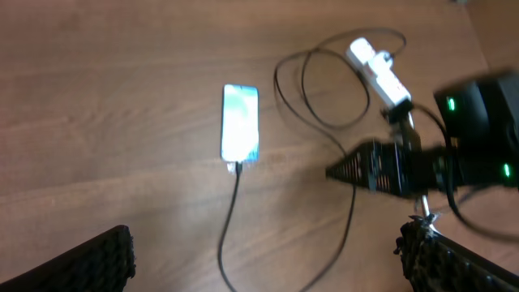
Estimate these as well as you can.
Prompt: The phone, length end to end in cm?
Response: roughly 16.3 cm

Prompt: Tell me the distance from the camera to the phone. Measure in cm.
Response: roughly 53.8 cm

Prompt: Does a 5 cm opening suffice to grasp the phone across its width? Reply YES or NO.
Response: NO

